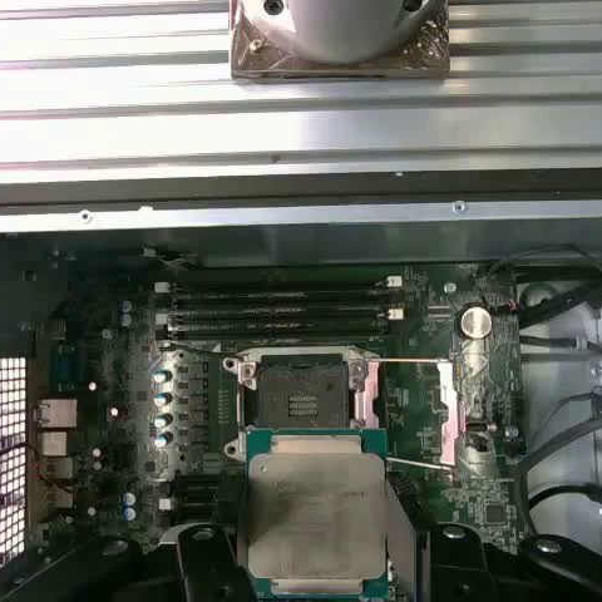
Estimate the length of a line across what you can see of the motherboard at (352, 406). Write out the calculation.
Physical size ≈ 30.0 cm
Edges: (42, 405), (522, 408)
Apparent size = √((522 − 42)² + (408 − 405)²) = 480 px
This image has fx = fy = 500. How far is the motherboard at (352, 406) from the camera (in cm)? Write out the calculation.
Distance = focal length × physical size / apparent size = 500 × 30.0 / 480 = 31.2 cm
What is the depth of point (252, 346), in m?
0.327
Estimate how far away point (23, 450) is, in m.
0.288
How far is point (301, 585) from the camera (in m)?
0.157
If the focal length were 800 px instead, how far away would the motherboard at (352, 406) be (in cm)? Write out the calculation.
Distance = focal length × physical size / apparent size = 800 × 30.0 / 480 = 50.0 cm
